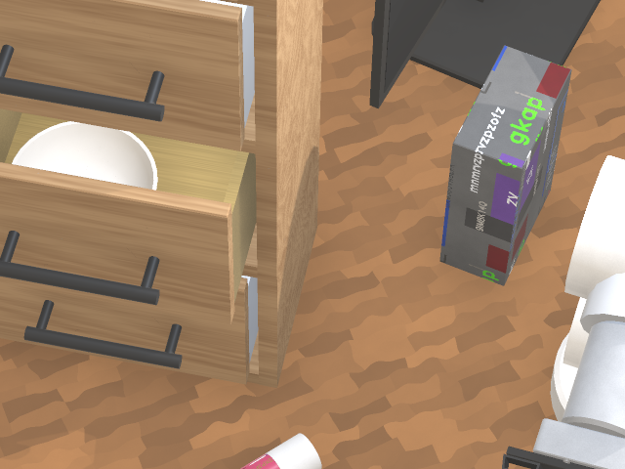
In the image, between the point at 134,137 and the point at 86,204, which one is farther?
the point at 134,137

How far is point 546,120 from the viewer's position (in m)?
1.746

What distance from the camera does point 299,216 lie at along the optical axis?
68.55 inches

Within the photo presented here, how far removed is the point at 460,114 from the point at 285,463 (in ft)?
1.278

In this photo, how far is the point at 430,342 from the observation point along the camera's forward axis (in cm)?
183.1

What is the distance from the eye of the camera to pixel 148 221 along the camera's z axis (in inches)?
60.63

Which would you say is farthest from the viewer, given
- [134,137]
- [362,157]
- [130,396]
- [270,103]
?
[362,157]

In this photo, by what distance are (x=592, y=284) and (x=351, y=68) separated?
0.486 metres

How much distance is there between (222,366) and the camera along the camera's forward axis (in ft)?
5.813

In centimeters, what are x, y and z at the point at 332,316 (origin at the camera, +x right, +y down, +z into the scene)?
(1.6, 6.7, 184.3)

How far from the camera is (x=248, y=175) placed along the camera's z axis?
5.238 ft

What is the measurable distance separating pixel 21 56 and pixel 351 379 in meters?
0.459

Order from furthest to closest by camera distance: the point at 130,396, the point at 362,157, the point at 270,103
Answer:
the point at 362,157 → the point at 130,396 → the point at 270,103

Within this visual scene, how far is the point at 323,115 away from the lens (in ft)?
6.415

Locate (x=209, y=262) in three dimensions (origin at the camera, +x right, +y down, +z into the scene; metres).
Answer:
(-0.072, 0.019, 1.568)

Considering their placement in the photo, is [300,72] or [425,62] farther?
[425,62]

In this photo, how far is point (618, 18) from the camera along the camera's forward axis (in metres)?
2.019

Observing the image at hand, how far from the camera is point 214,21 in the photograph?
1412mm

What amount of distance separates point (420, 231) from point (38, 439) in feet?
1.200

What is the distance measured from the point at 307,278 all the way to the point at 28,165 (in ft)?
0.948

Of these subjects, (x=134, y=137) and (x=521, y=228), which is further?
(x=521, y=228)

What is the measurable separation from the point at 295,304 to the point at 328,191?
12.8cm

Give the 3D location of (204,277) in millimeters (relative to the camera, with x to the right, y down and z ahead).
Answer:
(-76, 31, 1586)
